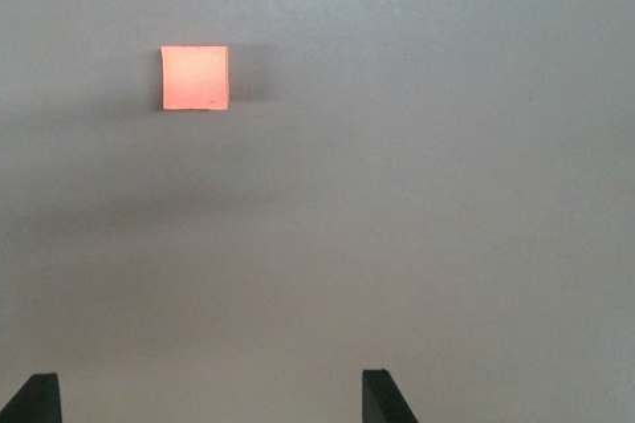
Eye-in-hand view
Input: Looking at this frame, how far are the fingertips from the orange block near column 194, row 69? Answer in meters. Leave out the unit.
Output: 0.381
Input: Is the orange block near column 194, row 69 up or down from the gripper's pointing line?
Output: up
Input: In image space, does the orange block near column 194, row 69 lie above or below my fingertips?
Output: above
